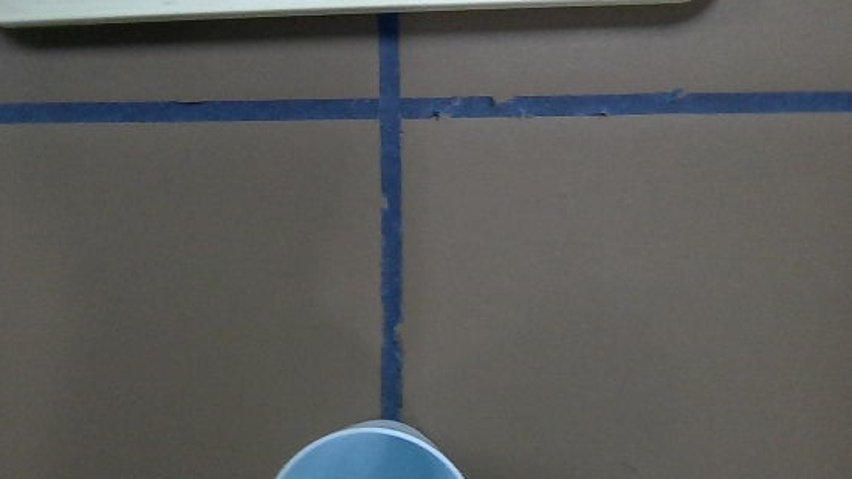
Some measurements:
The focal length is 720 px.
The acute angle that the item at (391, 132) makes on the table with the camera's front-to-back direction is 3 degrees.
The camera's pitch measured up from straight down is 5 degrees.
